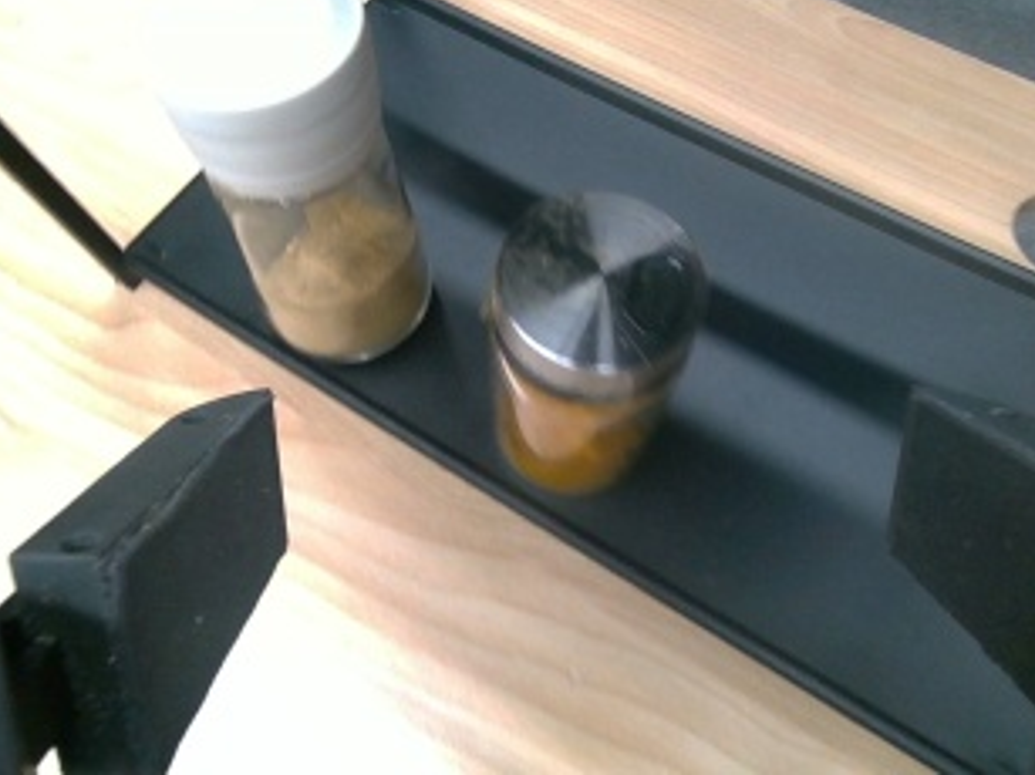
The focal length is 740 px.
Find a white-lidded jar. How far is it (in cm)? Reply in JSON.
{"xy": [301, 183], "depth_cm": 21.0}
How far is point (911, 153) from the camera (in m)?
0.36
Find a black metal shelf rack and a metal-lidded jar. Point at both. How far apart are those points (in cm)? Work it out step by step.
Black metal shelf rack: at (814, 523), depth ≈ 28.1 cm
Metal-lidded jar: at (588, 338), depth ≈ 18.7 cm
Gap in the image plane ≈ 11.8 cm
Depth gap = 28.1 − 18.7 = 9.4 cm
Straight-line distance = √(gap in the image plane² + depth gap²) = √(11.8² + 9.4²) = 15.1 cm
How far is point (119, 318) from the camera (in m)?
0.32
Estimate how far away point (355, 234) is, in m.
0.24
